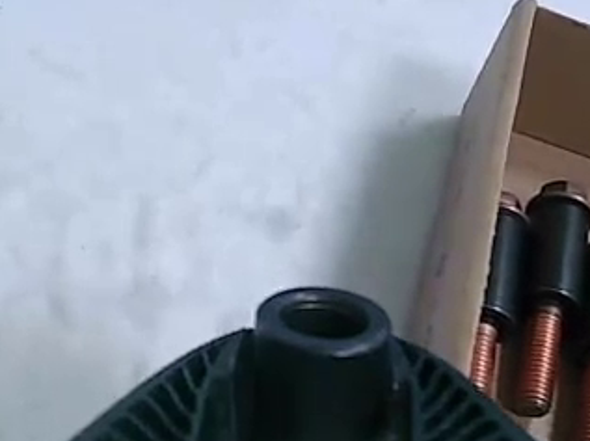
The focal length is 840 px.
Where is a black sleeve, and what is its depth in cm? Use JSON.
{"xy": [315, 434], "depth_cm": 12.2}
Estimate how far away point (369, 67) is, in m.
0.293
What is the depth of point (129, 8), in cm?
28.2
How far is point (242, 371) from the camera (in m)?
0.124
